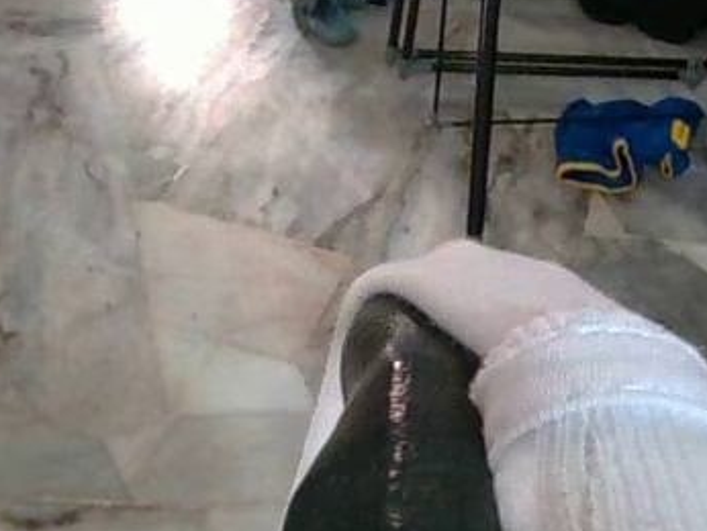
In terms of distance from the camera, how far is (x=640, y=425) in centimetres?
5.8

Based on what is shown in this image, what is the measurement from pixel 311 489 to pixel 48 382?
94.5 cm

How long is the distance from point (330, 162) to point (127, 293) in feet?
1.14

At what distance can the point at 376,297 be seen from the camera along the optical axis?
3.93 inches

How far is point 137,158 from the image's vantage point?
3.944 feet

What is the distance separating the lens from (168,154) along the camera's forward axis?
121.1cm

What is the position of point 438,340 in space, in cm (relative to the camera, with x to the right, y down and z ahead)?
(0.8, 0.7, 7.9)

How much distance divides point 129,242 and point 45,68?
0.42 meters

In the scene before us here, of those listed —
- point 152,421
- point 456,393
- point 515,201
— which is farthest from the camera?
point 515,201

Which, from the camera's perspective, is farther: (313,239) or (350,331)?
(313,239)

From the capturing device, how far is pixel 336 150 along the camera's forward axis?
1.23 meters

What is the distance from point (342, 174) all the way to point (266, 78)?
0.26m

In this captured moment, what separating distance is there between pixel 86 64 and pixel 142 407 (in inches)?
26.00

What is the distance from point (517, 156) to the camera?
1223 millimetres

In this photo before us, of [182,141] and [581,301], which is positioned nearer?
[581,301]

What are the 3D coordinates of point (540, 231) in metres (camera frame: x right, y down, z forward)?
(0.256, -0.046, 1.114)

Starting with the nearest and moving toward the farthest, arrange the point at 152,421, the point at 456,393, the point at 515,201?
the point at 456,393, the point at 152,421, the point at 515,201

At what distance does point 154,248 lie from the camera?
108.6cm

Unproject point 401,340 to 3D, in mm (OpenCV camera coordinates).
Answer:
(5, 7, 81)

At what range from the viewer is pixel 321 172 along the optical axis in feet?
3.91

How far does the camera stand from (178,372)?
0.96 m

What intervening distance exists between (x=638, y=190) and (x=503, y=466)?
1.19m
